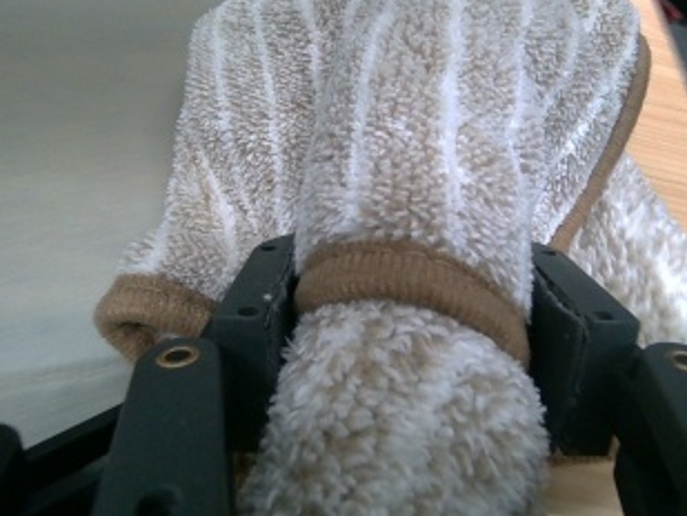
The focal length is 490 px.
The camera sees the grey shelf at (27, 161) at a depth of 5.3in.
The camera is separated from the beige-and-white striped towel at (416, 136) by 3.4in.
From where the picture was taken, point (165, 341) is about 2.9in away.
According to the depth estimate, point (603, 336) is 2.8in from the camera.
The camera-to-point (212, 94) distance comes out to 4.8in.
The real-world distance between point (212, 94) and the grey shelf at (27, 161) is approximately 2.2in.
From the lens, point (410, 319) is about 2.8in away.
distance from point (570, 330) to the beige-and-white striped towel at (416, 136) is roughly 1.7in
